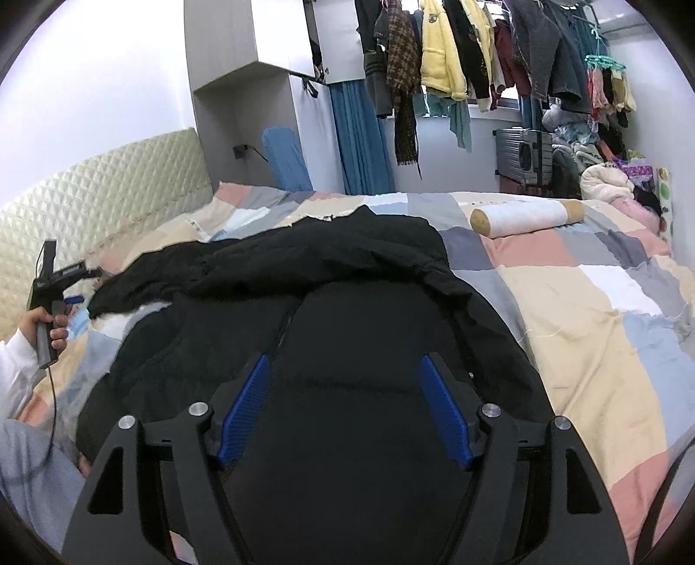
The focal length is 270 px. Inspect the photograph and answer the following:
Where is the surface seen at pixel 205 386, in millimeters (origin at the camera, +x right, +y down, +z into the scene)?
(-147, 106, 243)

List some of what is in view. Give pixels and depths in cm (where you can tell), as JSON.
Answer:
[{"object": "quilted cream headboard", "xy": [87, 195]}, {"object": "patchwork bed cover", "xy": [586, 304]}, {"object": "suitcase", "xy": [524, 152], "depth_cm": 134.0}, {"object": "large black padded jacket", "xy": [347, 295], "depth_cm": 35.4}]

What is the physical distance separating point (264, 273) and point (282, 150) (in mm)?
1086

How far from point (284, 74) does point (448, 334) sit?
167.3 centimetres

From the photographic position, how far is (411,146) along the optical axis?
1.355m

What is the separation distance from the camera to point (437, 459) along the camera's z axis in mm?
157

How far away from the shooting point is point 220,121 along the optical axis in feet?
4.253

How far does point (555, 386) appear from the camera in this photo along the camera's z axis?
0.209 m

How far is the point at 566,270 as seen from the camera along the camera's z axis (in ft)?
1.260

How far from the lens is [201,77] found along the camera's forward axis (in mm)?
962

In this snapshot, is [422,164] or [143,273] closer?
[143,273]

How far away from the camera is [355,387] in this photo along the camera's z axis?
22.7cm

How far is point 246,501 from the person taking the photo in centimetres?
14.0

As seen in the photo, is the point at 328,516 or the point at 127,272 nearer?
the point at 328,516

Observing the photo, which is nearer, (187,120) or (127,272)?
(127,272)

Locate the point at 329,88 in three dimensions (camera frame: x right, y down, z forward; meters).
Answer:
(-0.115, -1.663, 1.796)

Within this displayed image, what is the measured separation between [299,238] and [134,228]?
944mm

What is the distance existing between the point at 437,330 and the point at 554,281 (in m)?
0.287
